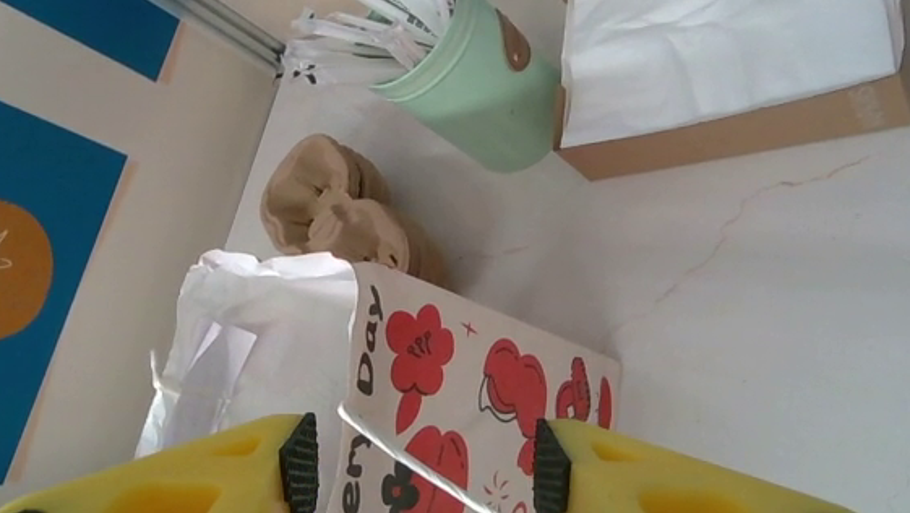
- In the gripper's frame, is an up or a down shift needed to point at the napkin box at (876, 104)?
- It's down.
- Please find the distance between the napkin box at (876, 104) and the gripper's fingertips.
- It's 37.4 cm.
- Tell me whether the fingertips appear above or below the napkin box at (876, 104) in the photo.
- In the photo, the fingertips are below the napkin box at (876, 104).
